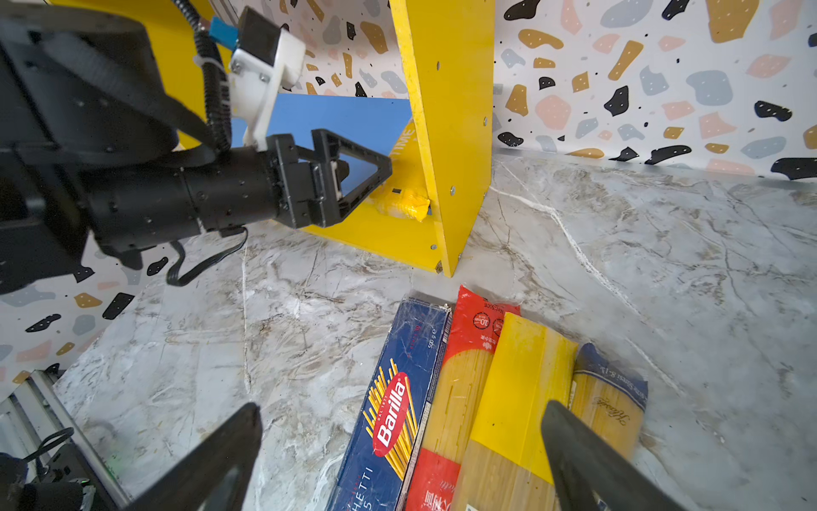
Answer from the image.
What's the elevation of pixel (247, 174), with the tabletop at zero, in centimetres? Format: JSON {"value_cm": 27.3}
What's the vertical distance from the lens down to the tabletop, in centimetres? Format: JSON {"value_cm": 38.3}
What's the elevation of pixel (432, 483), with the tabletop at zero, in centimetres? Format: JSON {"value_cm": 3.2}
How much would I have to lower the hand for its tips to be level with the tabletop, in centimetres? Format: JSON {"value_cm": 28.0}
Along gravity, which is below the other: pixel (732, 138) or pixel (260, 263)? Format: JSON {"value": "pixel (260, 263)"}
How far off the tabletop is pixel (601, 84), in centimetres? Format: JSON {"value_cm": 10.2}
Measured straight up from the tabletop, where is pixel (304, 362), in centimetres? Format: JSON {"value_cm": 0.0}
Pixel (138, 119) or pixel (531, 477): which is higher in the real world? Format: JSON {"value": "pixel (138, 119)"}
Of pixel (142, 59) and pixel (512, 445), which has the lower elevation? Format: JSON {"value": "pixel (512, 445)"}
